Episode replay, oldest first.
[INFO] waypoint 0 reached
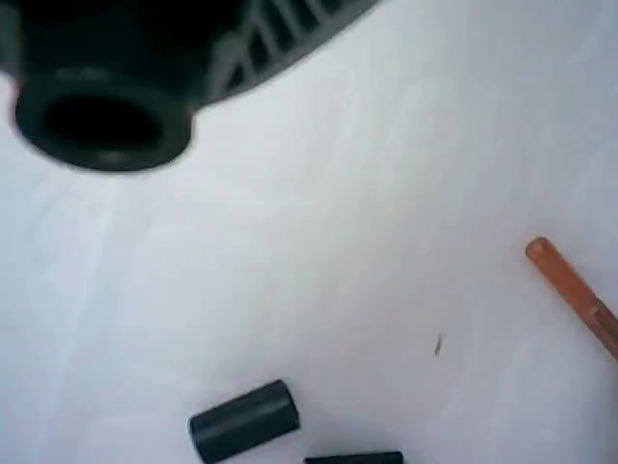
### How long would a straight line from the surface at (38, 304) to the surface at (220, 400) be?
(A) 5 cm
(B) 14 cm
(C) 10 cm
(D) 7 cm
B

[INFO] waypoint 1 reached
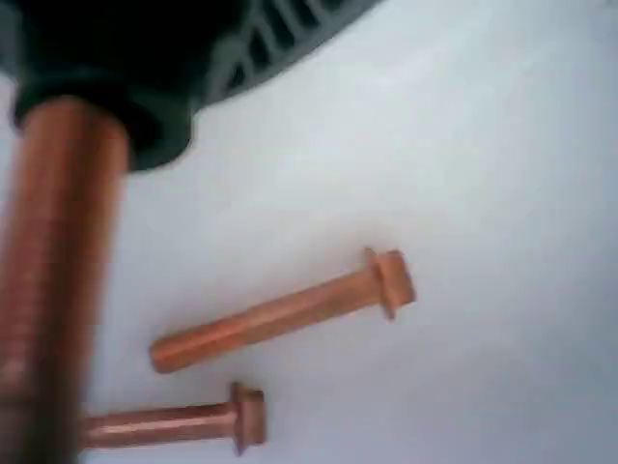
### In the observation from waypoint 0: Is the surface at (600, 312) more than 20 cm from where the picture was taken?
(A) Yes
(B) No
A

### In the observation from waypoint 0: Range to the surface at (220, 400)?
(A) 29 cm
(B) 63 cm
A

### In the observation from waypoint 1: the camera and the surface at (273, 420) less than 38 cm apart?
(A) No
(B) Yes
B

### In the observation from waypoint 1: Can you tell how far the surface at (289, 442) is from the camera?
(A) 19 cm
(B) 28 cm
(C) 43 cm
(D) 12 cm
A

